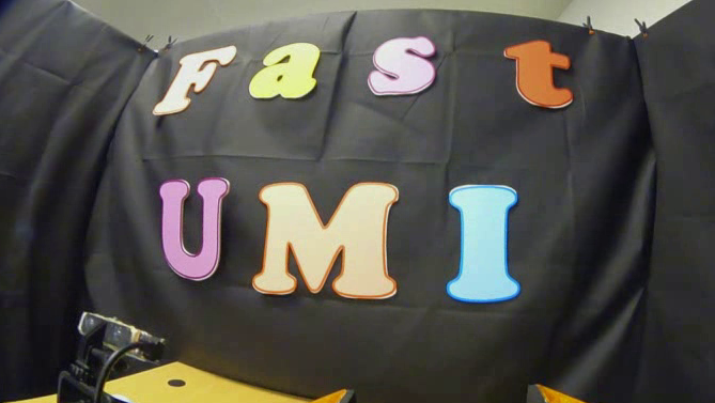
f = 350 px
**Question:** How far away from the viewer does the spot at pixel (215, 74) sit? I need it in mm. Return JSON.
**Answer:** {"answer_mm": 1070}

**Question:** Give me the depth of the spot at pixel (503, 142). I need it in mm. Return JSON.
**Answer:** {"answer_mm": 817}

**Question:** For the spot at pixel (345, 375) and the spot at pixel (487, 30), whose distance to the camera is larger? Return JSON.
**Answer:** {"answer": "spot at pixel (487, 30)"}

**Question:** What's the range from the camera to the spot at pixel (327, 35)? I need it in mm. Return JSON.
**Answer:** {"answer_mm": 1024}

